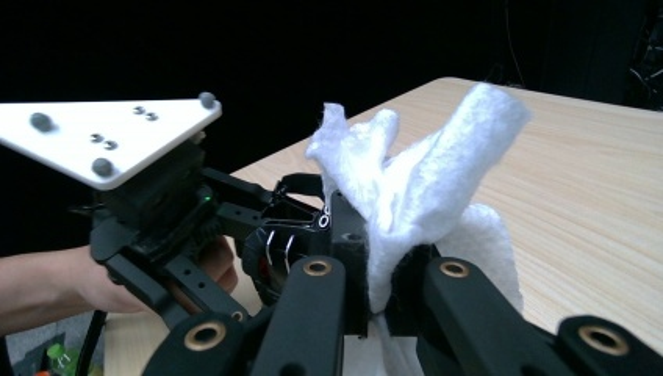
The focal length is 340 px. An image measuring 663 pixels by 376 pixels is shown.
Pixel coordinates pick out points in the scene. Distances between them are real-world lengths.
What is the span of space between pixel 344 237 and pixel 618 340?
0.05 metres

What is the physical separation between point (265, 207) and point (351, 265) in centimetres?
12.5

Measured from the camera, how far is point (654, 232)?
0.25 m

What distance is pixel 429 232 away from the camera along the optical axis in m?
0.08

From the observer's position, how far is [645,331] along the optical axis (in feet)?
0.66

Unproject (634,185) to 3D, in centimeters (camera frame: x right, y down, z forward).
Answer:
(26.7, -0.2, 29.7)

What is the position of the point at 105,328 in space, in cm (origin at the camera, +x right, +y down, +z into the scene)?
(-19.7, 12.3, 29.5)

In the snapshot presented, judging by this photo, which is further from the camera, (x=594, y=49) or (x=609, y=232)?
(x=594, y=49)

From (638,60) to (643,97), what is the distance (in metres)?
0.16

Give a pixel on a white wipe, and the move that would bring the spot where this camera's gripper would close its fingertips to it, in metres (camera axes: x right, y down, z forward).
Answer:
(422, 188), offset (0.012, -0.006, -0.037)

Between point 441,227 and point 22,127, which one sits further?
point 22,127

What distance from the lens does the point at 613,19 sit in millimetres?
1163

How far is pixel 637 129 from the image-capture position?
364 mm

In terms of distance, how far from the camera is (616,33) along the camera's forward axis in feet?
3.91

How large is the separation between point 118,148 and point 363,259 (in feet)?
0.37

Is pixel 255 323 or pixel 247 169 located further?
pixel 247 169

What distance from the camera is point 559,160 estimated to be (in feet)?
1.15

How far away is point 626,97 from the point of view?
1366mm
